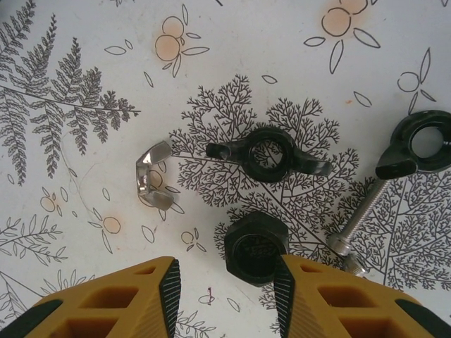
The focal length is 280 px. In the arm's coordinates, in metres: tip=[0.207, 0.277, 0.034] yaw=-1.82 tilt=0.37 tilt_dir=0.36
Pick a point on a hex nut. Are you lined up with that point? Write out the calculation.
Hex nut: pixel (256, 246)
Where the gripper would land: (233, 255)
Error right in the picture ≈ 0.008 m
Error up in the picture ≈ -0.001 m
Picture right, in the arm's axes = (cos(yaw), sin(yaw)) = (cos(-1.82), sin(-1.82)) = (-0.247, -0.969)
Picture up, in the arm's axes = (-sin(yaw), cos(yaw)) = (0.969, -0.247)
Move = error right × picture right + error up × picture up = 0.008 × (-0.247, -0.969) + (-0.001) × (0.969, -0.247) = (-0.003, -0.008) m
New position = tip + move = (0.207, 0.277) + (-0.003, -0.008) = (0.204, 0.269) m
Distance to move = √((-0.003)² + (-0.008)²) = 0.009 m
Lined up (within 0.02 m)? 0.009 < 0.02, so yes
